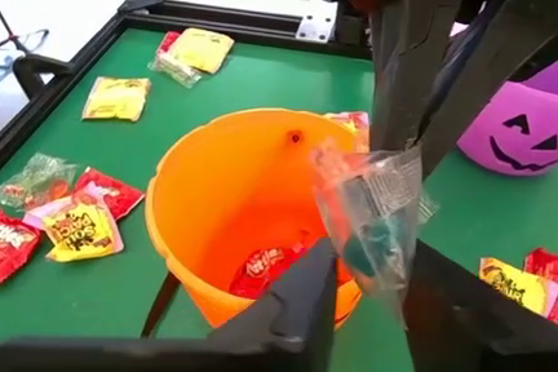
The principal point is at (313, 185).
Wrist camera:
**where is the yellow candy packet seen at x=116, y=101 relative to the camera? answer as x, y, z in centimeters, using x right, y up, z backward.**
-25.5, 10.8, -54.0

